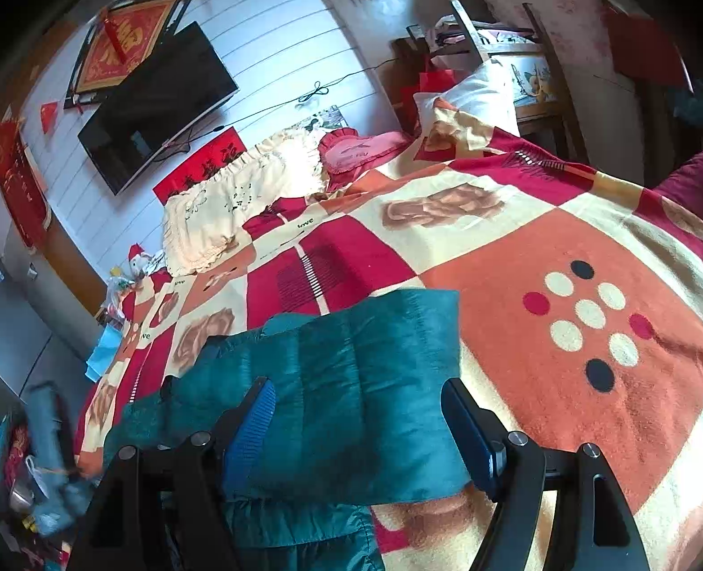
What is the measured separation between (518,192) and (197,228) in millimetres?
1073

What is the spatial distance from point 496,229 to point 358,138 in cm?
86.2

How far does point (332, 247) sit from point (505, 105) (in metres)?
0.603

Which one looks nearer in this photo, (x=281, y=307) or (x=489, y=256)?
(x=489, y=256)

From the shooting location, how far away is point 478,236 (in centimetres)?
35.8

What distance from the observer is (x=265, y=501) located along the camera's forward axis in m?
0.177

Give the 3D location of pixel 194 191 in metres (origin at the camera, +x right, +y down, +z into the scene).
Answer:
(-0.693, -0.434, 1.042)

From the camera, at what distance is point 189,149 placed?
39.26 inches

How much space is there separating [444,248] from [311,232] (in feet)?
1.093

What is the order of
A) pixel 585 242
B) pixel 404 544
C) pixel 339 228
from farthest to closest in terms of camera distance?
pixel 339 228 > pixel 585 242 > pixel 404 544

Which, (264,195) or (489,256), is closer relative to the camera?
(489,256)

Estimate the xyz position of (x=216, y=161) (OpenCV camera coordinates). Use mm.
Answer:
(-607, -573, 1063)

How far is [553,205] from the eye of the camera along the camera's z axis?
0.340 meters

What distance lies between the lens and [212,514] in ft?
0.131

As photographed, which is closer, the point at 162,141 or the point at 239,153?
the point at 162,141

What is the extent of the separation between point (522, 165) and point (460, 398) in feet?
1.880

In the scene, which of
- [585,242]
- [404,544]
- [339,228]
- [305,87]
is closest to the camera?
[404,544]

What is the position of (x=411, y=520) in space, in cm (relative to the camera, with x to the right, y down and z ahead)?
(4.4, 17.0, 14.5)

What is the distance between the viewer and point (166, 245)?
964mm

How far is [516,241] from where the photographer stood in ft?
1.053

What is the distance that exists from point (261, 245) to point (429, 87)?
822mm

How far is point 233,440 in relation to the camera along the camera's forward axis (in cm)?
6.9

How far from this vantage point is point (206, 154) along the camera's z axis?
103.2 centimetres
